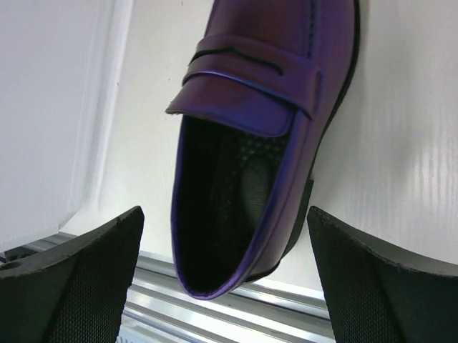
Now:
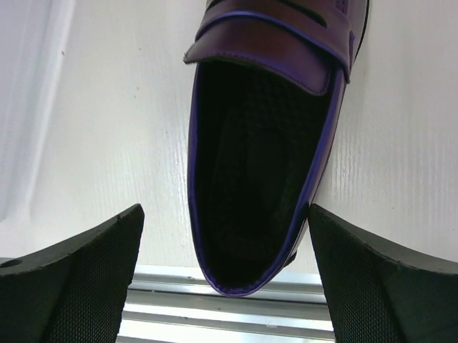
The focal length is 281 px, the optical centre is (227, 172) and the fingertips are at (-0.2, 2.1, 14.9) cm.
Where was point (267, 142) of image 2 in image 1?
[259, 166]
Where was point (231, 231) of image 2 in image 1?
[228, 241]
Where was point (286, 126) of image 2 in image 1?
[275, 153]
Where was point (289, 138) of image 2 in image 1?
[277, 164]
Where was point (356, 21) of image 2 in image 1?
[328, 60]
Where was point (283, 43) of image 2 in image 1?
[238, 96]
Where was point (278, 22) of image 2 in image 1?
[236, 79]
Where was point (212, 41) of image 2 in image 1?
[182, 97]
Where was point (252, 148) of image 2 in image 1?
[246, 172]
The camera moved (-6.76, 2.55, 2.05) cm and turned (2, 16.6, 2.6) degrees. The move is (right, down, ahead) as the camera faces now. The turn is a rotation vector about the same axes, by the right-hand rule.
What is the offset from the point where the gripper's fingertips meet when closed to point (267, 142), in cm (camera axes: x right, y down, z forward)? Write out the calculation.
Match in image 1: (259, 166)
Lens distortion: small
Corrected for the turn = (259, 166) rotated by (-2, -16.6, -2.6) degrees = (177, 176)
Shift in x = 177 − 267 = -90 px
Pixels from centre = 177 − 227 = -50 px
Depth = (focal length × move right − pixels from centre × move ahead) ÷ shift = (281 × (-6.76) − (-50) × 2.05) ÷ (-90) = (-1899.56 − (-102.5)) ÷ (-90) = -1797.06 ÷ (-90) = 20.0 cm
Right of the camera = (x − centre x) × depth ÷ focal length = (267 − 227) × 20.0 ÷ 281 = 2.8 cm
Down from the camera = (y − centre y) × depth ÷ focal length = (142 − 172) × 20.0 ÷ 281 = -2.1 cm
Offset = (right, down, depth) − fingertips = (2.8, -2.1, 20.0) − (-0.2, 2.1, 14.9) = (3.0, -4.2, 5.1) cm
Would the fingertips close on that exact spot? no
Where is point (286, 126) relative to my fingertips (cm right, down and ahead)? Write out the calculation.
Match in image 1: (275, 153)
Lens distortion: small
Corrected for the turn = (275, 153) rotated by (-2, -16.6, -2.6) degrees = (192, 163)
Shift in x = 192 − 286 = -94 px
Pixels from centre = 192 − 227 = -35 px
Depth = (focal length × move right − pixels from centre × move ahead) ÷ shift = (281 × (-6.76) − (-35) × 2.05) ÷ (-94) = (-1899.56 − (-71.75)) ÷ (-94) = -1827.81 ÷ (-94) = 19.4 cm
Right of the camera = (x − centre x) × depth ÷ focal length = (286 − 227) × 19.4 ÷ 281 = 4.1 cm
Down from the camera = (y − centre y) × depth ÷ focal length = (126 − 172) × 19.4 ÷ 281 = -3.2 cm
Offset = (right, down, depth) − fingertips = (4.1, -3.2, 19.4) − (-0.2, 2.1, 14.9) = (4.3, -5.3, 4.5) cm
Would the fingertips close on that exact spot? no
